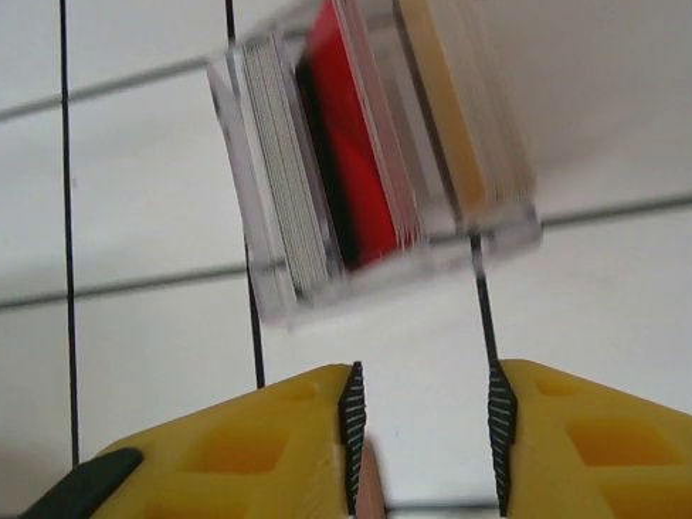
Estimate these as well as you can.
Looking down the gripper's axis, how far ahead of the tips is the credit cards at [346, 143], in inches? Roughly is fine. approx. 4 inches
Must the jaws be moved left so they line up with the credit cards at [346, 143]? yes
